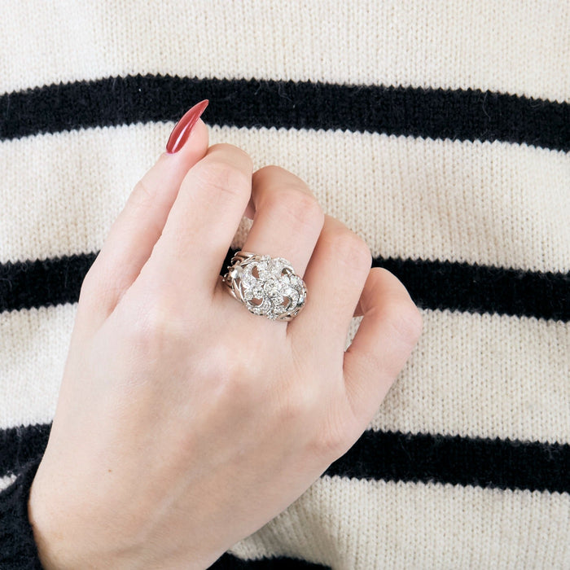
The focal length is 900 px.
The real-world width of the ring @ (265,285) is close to 0.023 metres.
